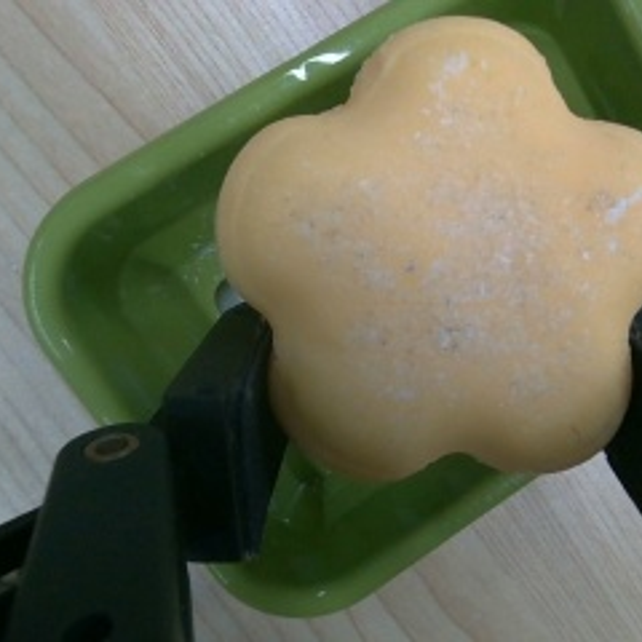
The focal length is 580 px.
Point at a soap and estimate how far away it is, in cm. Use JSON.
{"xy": [450, 247], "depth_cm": 6.2}
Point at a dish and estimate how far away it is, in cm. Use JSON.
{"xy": [92, 255], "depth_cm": 10.5}
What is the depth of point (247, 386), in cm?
6.5
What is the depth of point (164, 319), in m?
0.127
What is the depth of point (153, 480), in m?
0.058
